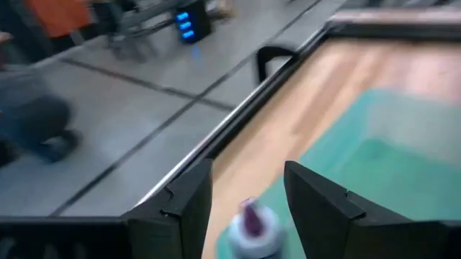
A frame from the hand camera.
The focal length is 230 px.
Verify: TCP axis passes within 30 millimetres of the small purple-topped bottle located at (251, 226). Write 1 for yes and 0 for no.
0
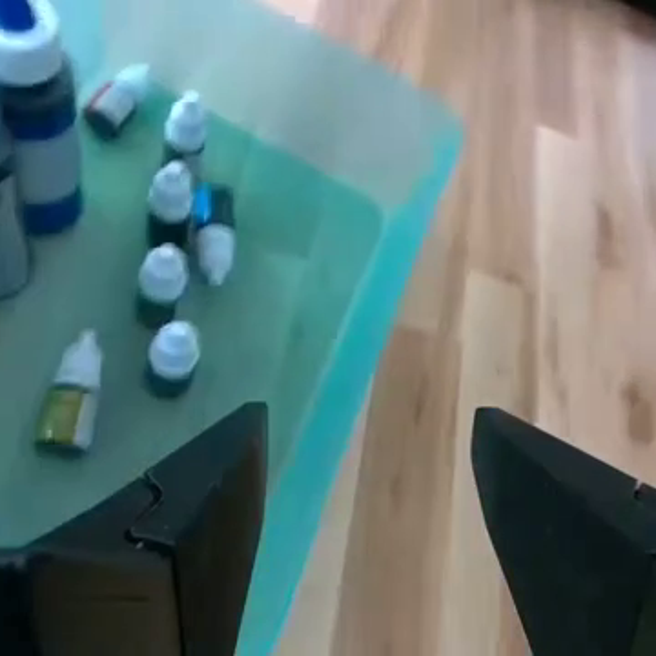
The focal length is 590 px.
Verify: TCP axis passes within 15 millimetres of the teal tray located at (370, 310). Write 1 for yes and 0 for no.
0
